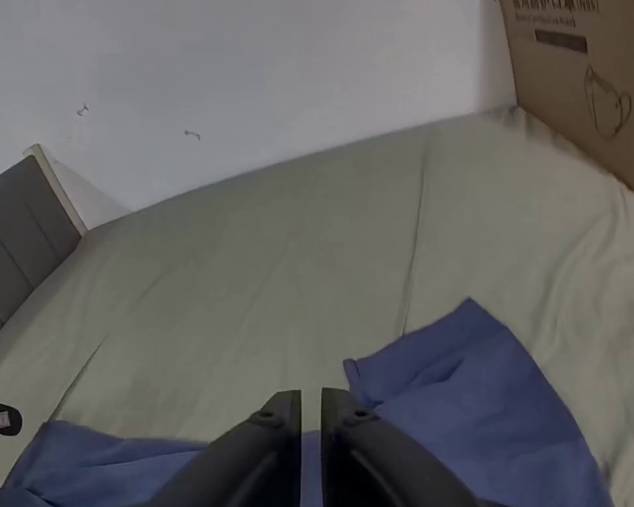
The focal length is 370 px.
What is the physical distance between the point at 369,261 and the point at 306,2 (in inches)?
28.03

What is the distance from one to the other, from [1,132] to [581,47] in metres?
1.753

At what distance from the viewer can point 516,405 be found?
281 millimetres

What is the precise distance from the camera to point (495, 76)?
0.868 meters

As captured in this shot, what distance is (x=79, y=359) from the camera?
540 mm

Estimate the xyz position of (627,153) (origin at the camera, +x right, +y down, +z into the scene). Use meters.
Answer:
(0.503, -0.156, 0.450)

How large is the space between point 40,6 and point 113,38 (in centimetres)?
32.8

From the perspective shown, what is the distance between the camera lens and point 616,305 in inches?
12.37

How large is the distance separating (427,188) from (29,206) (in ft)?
3.900

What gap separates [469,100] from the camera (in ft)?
2.996

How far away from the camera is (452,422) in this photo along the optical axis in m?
0.290

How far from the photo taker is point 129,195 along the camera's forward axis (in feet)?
3.773

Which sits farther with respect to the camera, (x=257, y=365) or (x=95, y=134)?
(x=95, y=134)

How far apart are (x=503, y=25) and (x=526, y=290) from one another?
0.800 m

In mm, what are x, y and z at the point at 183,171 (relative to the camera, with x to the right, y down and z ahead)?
(-414, -254, 1091)

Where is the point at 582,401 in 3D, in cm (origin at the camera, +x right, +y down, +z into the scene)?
(23.3, 13.1, 25.7)

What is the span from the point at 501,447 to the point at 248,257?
0.498 m

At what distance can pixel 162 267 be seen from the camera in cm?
72.2

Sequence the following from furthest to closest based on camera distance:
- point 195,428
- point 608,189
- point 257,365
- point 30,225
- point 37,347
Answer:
point 30,225
point 37,347
point 608,189
point 257,365
point 195,428

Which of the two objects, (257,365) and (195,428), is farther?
(257,365)

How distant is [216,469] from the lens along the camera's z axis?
0.225 ft

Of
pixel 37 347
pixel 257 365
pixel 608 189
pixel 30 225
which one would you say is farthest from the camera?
pixel 30 225
